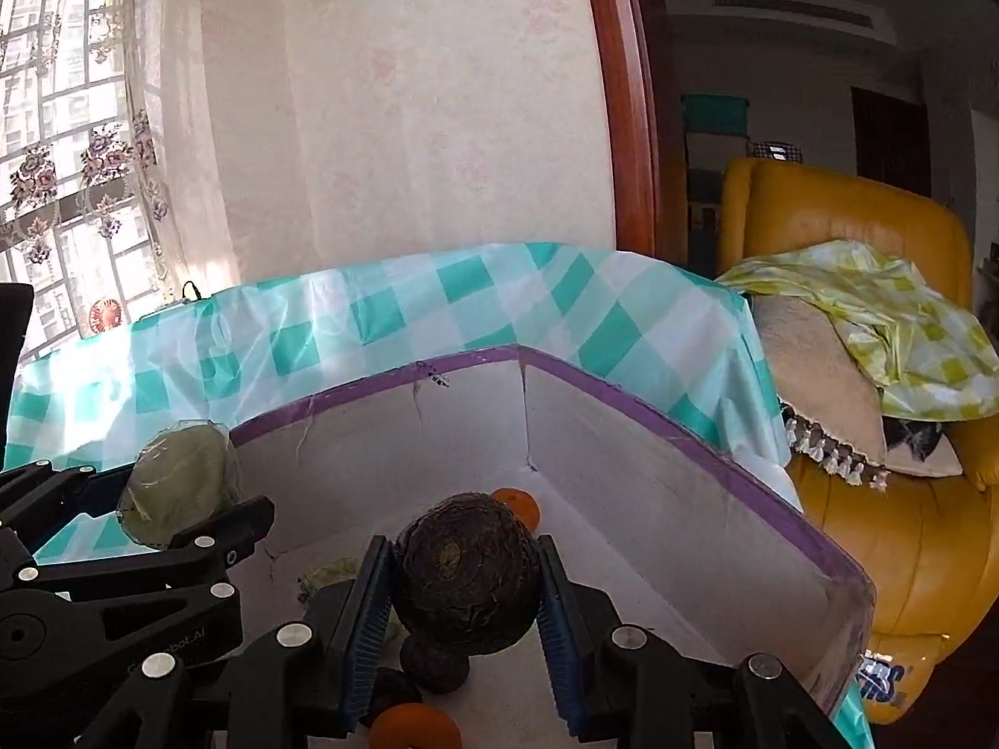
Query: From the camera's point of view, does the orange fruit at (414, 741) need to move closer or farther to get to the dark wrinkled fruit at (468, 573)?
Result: closer
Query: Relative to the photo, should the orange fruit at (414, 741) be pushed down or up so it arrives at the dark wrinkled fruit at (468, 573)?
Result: up
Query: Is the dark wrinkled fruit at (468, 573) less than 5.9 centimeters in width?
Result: yep
